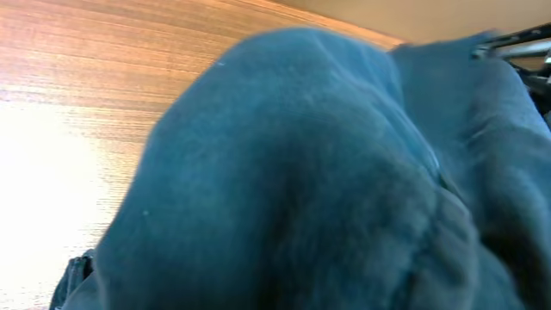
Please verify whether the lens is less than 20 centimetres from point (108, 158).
no
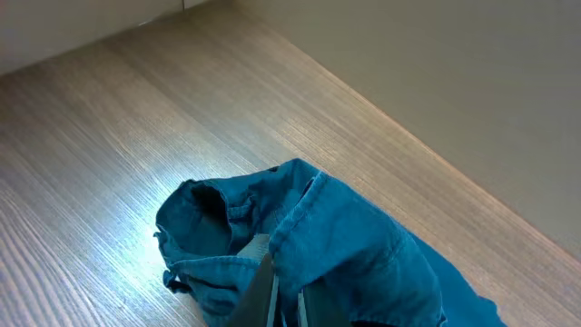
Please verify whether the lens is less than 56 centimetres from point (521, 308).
yes
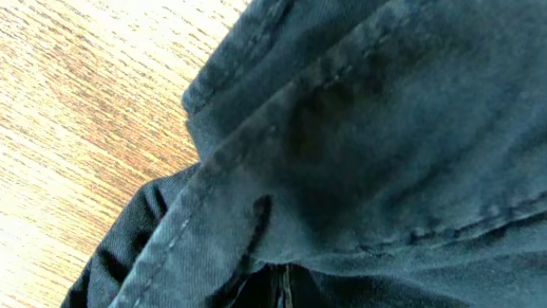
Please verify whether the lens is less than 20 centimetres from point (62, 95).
yes
